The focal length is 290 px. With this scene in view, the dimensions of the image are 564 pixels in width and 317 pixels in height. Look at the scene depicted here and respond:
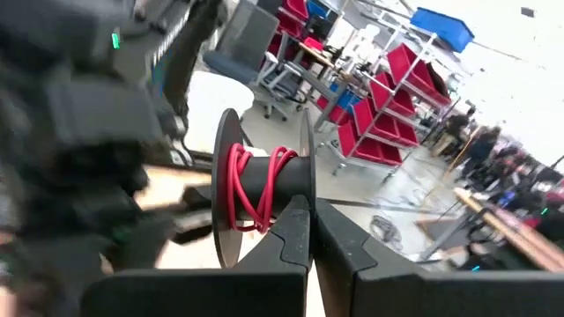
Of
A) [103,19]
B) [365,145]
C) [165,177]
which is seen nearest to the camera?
[103,19]

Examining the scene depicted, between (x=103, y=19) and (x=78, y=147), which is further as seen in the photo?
(x=103, y=19)

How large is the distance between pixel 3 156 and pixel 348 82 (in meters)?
3.579

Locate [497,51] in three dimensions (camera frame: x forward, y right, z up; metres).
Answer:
(3.855, 2.922, 1.482)

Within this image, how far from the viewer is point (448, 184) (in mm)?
4394

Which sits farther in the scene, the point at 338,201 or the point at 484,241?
the point at 338,201

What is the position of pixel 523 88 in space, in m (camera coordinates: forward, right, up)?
(3.866, 3.280, 0.979)

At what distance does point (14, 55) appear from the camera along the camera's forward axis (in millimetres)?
148

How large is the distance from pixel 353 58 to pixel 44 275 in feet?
12.056

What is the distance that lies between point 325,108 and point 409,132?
3.616 feet

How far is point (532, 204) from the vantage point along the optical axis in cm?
260.5

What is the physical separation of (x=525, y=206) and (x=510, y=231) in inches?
34.83

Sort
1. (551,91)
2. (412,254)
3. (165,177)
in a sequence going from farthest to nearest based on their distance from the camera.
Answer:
(551,91)
(412,254)
(165,177)

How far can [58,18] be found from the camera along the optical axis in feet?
0.476

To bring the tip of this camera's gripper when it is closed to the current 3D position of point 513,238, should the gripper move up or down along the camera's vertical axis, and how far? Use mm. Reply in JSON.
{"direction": "down", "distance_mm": 518}

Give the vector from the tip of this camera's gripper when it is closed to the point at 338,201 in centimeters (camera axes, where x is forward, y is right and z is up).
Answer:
(272.3, 53.9, -39.1)

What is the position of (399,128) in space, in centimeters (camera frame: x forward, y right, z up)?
(349.8, 142.9, 39.2)

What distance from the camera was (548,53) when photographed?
11.579 feet

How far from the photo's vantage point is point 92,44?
0.512ft

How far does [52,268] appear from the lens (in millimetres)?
121

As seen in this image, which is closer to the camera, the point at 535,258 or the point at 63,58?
the point at 63,58

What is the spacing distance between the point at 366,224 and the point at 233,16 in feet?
8.171

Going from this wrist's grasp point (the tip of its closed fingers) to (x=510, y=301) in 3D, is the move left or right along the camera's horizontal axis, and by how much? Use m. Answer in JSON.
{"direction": "right", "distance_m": 0.018}

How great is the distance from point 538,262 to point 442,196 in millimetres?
2527

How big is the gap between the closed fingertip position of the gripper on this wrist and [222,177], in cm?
3.7

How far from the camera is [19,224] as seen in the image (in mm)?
129

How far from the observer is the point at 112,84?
5.44 inches
